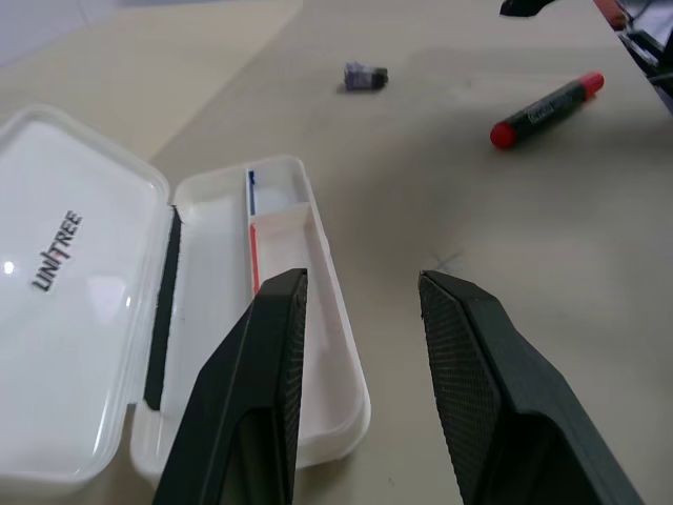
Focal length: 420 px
(1) distance camera the spot at pixel column 663, row 124
Solution: 268 mm
(2) What distance separates the spot at pixel column 212, row 376 from the camera?
Solution: 65 mm
(3) Which one is closer to the lens, the spot at pixel column 92, row 238 or the spot at pixel column 451, row 419, in this image?
Solution: the spot at pixel column 451, row 419
